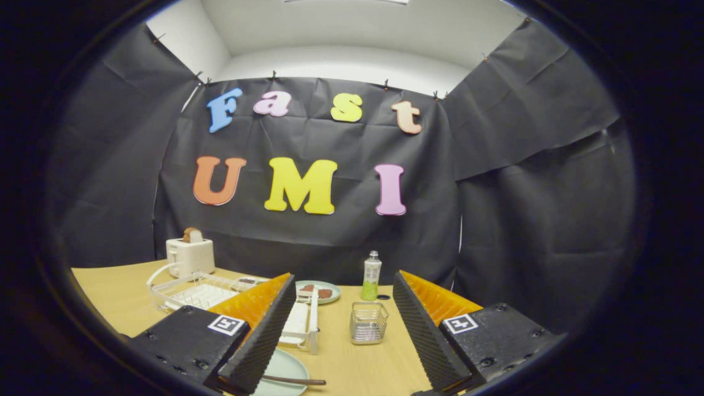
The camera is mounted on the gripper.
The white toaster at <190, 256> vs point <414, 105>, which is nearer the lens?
white toaster at <190, 256>
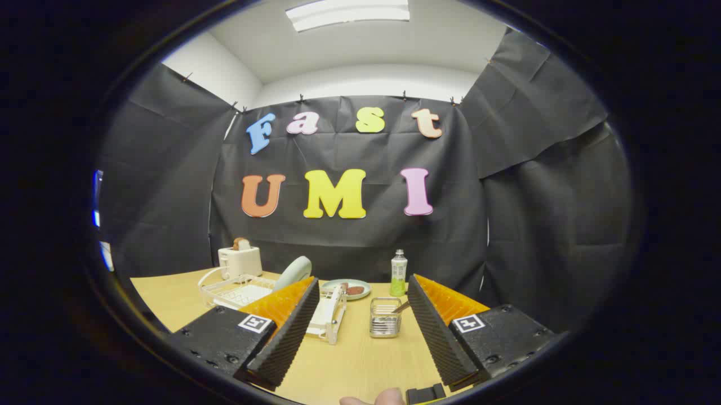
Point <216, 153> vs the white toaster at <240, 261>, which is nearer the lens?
white toaster at <240, 261>
